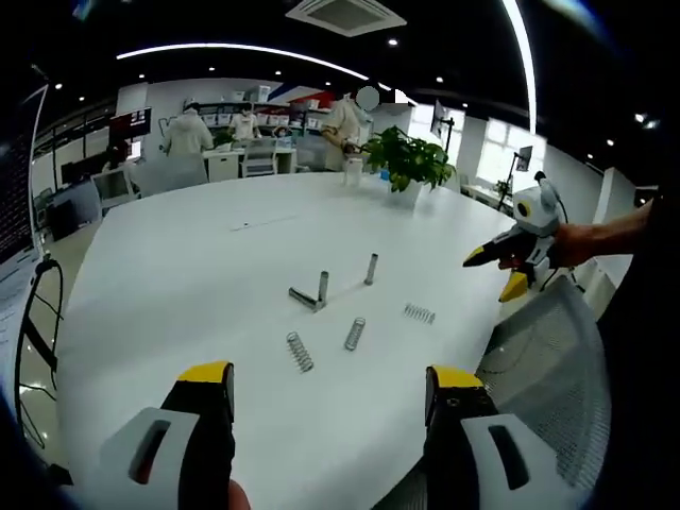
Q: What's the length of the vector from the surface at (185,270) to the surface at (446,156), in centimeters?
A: 92.4 cm
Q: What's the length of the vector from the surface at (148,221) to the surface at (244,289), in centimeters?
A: 50.8 cm
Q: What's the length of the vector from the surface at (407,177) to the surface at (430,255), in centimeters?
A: 42.3 cm
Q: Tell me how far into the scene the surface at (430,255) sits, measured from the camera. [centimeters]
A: Close to 54.3 cm.
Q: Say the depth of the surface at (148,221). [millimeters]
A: Depth: 520 mm.
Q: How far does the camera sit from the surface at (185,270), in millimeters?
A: That's 362 mm.
